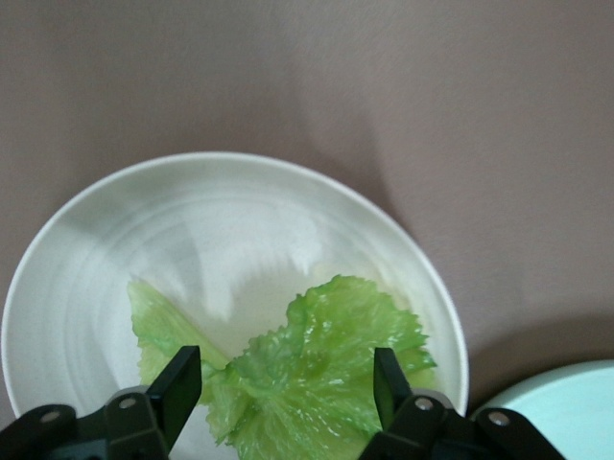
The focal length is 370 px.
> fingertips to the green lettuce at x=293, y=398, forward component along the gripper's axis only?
around 1.9 cm
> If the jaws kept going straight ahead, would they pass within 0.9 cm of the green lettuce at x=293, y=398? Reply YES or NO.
NO
